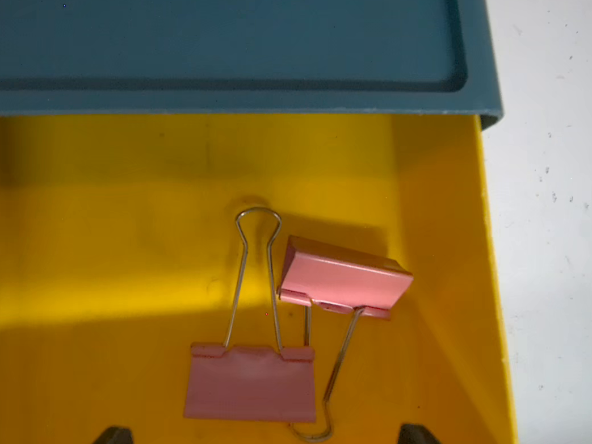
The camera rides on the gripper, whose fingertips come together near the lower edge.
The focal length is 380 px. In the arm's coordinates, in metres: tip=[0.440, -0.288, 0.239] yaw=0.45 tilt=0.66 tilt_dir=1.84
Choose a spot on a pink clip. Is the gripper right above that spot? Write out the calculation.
Pink clip: at (339, 278)
Where the gripper would land: (245, 386)
Error right in the picture: about 0.038 m
Error up in the picture: about 0.039 m
Picture right, in the arm's axes = (cos(yaw), sin(yaw)) = (cos(0.45), sin(0.45)) = (0.900, 0.435)
Picture up, in the arm's axes = (-sin(yaw), cos(yaw)) = (-0.435, 0.900)
Move = error right * picture right + error up * picture up = 0.038 * (0.900, 0.435) + 0.039 * (-0.435, 0.900) = (0.017, 0.052) m
Target = tip + move = (0.440, -0.288) + (0.017, 0.052) = (0.457, -0.236) m
Length of the move = sqrt(0.017^2 + 0.052^2) = 0.055 m
Lined up (within 0.02 m)? 0.055 >= 0.02, so no
